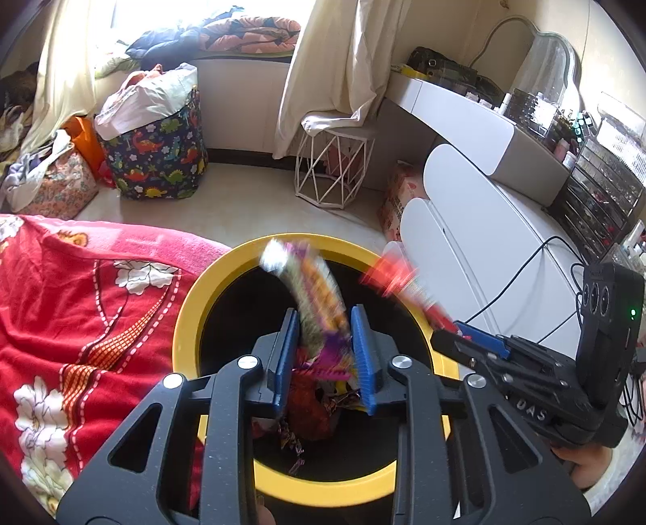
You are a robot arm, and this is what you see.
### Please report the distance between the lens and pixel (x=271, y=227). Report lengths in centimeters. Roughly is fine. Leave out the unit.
107

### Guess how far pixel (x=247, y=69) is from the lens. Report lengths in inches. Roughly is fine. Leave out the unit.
37

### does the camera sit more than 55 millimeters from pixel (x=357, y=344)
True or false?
true

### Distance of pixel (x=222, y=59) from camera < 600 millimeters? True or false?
false

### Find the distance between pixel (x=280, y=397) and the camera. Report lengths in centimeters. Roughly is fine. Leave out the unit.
7

